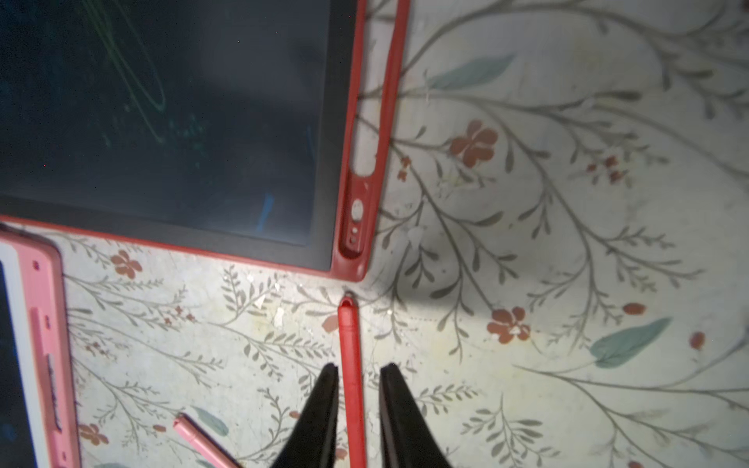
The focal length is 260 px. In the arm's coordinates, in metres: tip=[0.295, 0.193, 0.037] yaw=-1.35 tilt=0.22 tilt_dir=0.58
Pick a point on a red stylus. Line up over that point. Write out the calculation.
Red stylus: at (350, 364)
Spot straight below the gripper: (369, 328)
Gap right in the image ~ -0.009 m
Gap up in the image ~ -0.017 m
Image right, in the arm's axes = (cos(yaw), sin(yaw)) = (cos(-1.35), sin(-1.35)) = (0.219, -0.976)
Image up, in the arm's axes = (-sin(yaw), cos(yaw)) = (0.976, 0.219)
Move = gap right * image right + gap up * image up = -0.009 * (0.219, -0.976) + (-0.017) * (0.976, 0.219) = (-0.019, 0.005) m
New position = tip + move = (0.295, 0.193) + (-0.019, 0.005) = (0.276, 0.198) m
Length of the move = sqrt((-0.019)**2 + 0.005**2) = 0.01965 m
Lined up before the move (within 0.02 m)? 0.01965 < 0.02, so yes
